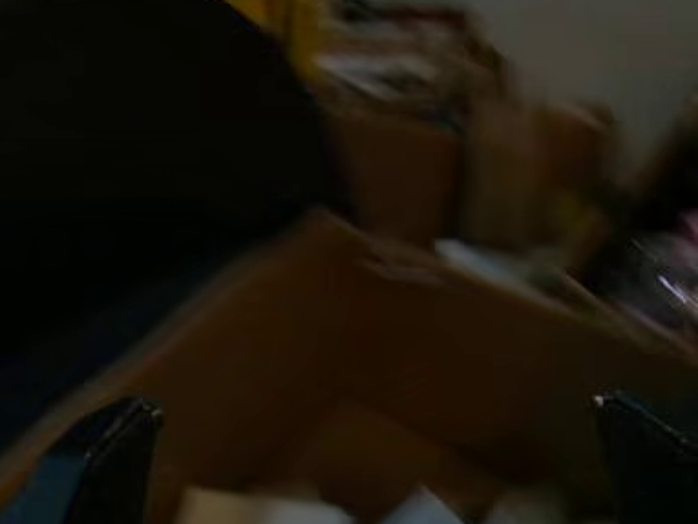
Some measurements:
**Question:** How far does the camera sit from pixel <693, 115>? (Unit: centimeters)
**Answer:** ~93.3 cm

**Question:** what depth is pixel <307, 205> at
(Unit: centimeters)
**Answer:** ~46.7 cm

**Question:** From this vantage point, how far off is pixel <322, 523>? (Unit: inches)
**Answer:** ~16.0 in

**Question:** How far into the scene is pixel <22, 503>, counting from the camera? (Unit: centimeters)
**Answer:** ~7.6 cm

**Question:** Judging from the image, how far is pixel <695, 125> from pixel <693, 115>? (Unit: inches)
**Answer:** ~1.1 in

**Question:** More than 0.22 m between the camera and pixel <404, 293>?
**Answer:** yep

